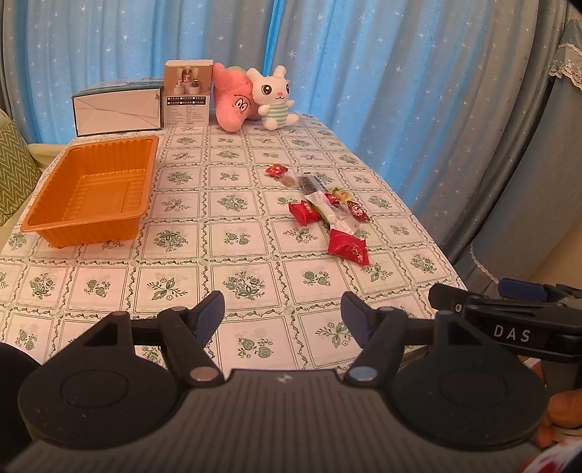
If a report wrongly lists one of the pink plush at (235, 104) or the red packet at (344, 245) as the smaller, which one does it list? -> the pink plush
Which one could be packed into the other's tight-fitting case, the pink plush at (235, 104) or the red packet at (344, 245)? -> the red packet
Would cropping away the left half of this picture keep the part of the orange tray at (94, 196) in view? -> no
